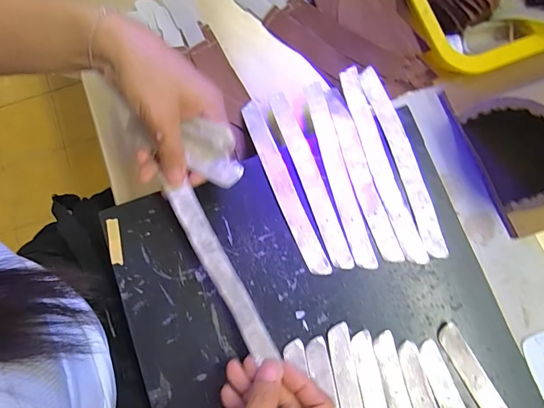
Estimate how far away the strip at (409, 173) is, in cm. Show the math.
Opposite edges: (367, 67), (442, 258)
Physical size ≈ 18.7 cm
Size in the image = sqrt((442 - 367)^2 + (258 - 67)^2) = 205 px
Focal length ≈ 390 px
Distance from the camera = focal length * physical size / size in the image = 390 * 18.7 / 205 = 35.6 cm
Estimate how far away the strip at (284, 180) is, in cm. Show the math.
Opposite edges: (246, 105), (322, 275)
Physical size ≈ 17.7 cm
Size in the image = sqrt((322 - 246)^2 + (275 - 105)^2) = 186 px
Distance from the camera = focal length * physical size / size in the image = 390 * 17.7 / 186 = 37.1 cm
